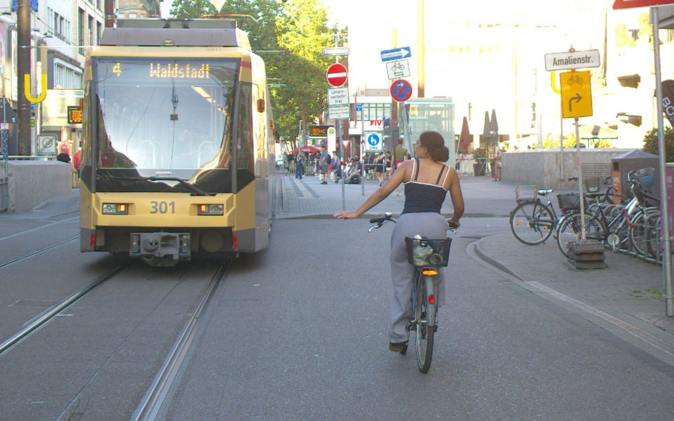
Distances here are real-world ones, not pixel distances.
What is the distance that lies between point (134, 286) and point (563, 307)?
5231mm

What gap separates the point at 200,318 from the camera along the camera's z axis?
50.4 feet

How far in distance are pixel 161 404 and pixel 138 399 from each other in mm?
229

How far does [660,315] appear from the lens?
609 inches

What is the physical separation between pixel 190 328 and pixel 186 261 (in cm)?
490

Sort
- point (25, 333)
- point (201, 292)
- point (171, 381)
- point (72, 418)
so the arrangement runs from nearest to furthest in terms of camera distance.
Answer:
point (72, 418), point (171, 381), point (25, 333), point (201, 292)

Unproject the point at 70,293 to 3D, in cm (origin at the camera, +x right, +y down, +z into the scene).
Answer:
(-303, 94, 1793)

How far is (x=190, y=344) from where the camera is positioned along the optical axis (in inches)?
520

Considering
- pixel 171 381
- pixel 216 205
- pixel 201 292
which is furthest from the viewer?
pixel 216 205

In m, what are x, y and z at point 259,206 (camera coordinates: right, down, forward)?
(-1.00, -0.06, 20.30)

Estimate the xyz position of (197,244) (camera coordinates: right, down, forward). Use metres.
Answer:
(-1.71, 0.42, 19.26)

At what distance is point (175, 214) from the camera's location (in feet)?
63.9

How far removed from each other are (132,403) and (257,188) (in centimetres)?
1040

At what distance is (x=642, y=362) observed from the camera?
12.1 m

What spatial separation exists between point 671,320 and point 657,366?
3.17 m

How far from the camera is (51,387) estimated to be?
10.5 m

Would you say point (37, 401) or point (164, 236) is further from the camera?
point (164, 236)

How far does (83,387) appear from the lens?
10.4m

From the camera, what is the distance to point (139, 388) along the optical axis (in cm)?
1059

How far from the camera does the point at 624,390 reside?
10757 mm

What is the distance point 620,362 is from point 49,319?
571cm

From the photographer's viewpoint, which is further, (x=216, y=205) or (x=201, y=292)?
(x=216, y=205)

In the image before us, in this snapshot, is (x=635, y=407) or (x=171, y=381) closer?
(x=635, y=407)
